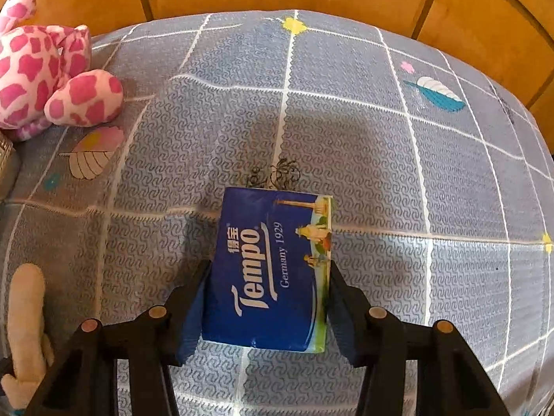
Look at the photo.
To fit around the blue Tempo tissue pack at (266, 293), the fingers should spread 0.051 m.
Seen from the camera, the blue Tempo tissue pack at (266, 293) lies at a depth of 0.095 m.
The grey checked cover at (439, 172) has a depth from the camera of 0.151 m.
